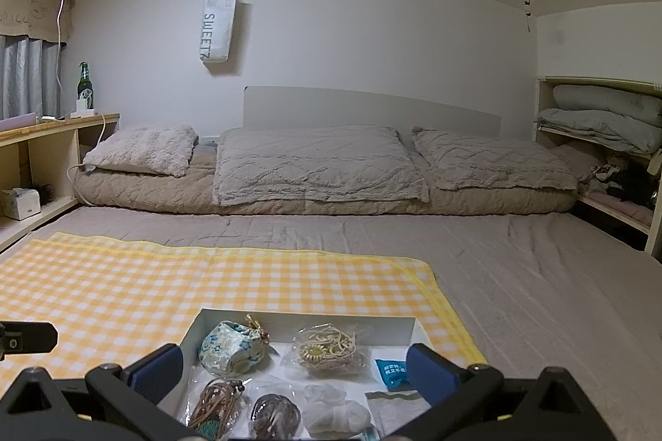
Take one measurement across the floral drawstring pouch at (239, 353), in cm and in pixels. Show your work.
Physical span: about 8.4 cm
Edge pixels: (201, 343), (262, 359)
Apparent span = sqrt((262 - 201)^2 + (359 - 343)^2) = 63 px
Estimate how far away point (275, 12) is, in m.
1.133
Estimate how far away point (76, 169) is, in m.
1.018
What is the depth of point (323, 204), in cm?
107.0
